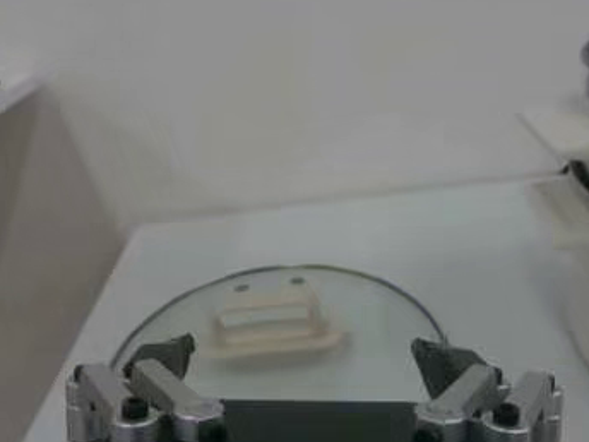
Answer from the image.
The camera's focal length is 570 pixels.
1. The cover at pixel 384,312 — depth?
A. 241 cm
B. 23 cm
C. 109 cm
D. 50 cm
D
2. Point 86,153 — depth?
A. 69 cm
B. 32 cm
A
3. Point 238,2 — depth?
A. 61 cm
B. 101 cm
A
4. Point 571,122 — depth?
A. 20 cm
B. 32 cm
B
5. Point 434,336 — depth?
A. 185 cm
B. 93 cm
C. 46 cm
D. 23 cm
C
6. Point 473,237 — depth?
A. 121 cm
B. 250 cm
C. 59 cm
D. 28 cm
C
